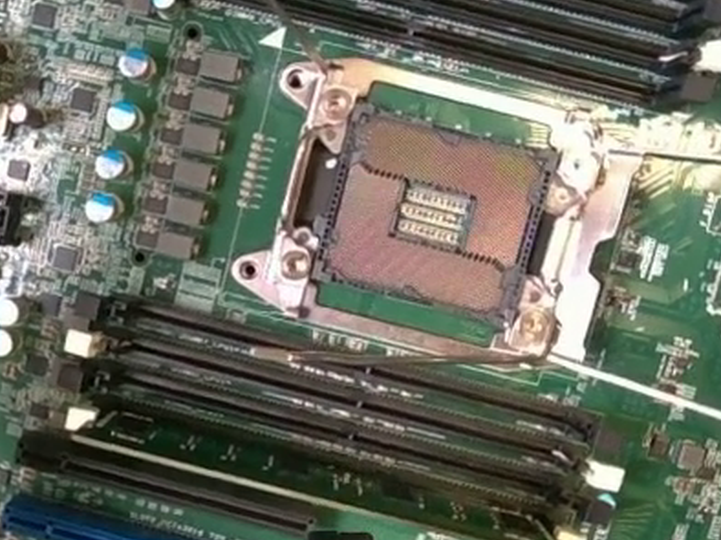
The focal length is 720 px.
From the image, the width of the square metal processor socket at pixel [436, 213] is estimated at 5.7 cm.
The estimated distance from the CPU socket at pixel [480, 227] to the square metal processor socket at pixel [436, 213] is 1.3 cm.
